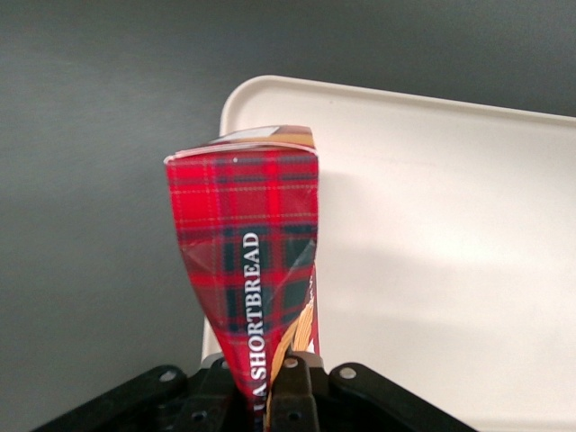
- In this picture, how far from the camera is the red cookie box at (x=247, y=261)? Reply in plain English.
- The red cookie box at (x=247, y=261) sits 0.088 m from the camera.
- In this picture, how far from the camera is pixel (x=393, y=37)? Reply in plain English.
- Pixel (x=393, y=37) sits 0.271 m from the camera.
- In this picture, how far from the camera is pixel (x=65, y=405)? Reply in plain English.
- Pixel (x=65, y=405) sits 0.260 m from the camera.
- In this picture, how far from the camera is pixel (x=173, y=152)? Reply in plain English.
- Pixel (x=173, y=152) sits 0.258 m from the camera.
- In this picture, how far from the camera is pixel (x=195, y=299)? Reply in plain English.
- Pixel (x=195, y=299) sits 0.266 m from the camera.
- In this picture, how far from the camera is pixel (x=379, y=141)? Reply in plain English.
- Pixel (x=379, y=141) sits 0.273 m from the camera.
